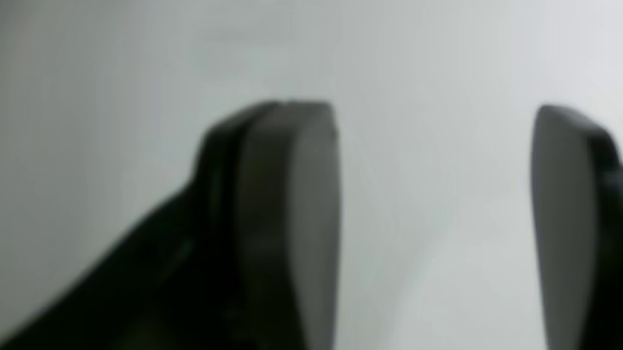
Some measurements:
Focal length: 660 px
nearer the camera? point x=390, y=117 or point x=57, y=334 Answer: point x=57, y=334
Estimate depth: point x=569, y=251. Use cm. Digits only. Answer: 9.2
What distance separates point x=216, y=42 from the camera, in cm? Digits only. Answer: 28.1
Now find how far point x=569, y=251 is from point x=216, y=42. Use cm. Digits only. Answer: 21.3
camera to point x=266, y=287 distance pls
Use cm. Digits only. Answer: 8.7
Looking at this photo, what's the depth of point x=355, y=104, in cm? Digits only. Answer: 27.1
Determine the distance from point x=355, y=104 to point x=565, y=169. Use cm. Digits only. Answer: 17.9
